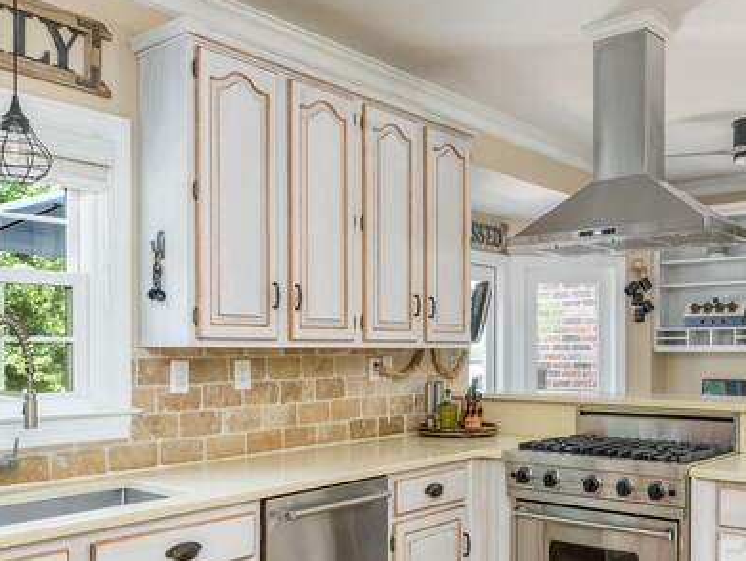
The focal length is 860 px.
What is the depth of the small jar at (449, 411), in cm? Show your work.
Edges: (447, 388), (447, 430)
Physical size ~ 20.3 cm
Apparent size = 430 - 388 = 42 px
Distance = focal length * physical size / apparent size = 860 * 20.3 / 42 = 415.7 cm
